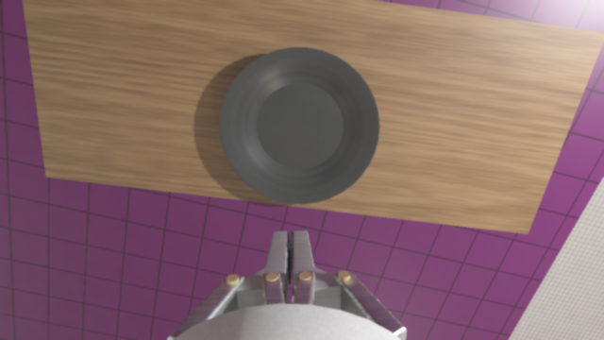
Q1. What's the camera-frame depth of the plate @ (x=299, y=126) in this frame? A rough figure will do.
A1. 17 in

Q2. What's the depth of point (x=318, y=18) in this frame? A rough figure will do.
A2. 15 in

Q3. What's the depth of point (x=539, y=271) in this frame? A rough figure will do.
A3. 20 in

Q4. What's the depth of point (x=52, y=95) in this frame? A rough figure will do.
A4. 17 in

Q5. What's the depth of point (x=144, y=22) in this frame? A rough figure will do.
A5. 16 in

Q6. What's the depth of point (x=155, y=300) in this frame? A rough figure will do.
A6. 21 in

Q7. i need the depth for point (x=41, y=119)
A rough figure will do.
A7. 17 in

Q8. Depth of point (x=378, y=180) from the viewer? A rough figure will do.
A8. 18 in

